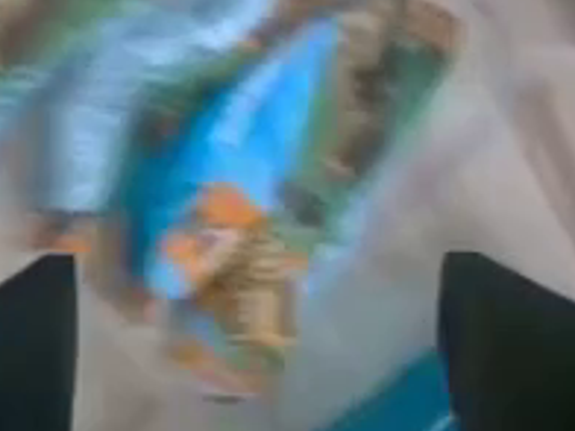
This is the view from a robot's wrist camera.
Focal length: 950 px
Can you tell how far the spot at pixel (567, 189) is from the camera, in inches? 14 in
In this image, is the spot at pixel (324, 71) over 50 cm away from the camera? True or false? False
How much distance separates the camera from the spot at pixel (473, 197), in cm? 34 cm
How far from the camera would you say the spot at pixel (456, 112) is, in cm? 33 cm
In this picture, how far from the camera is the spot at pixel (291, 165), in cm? 28 cm
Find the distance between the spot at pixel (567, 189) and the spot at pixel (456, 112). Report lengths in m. 0.05 m
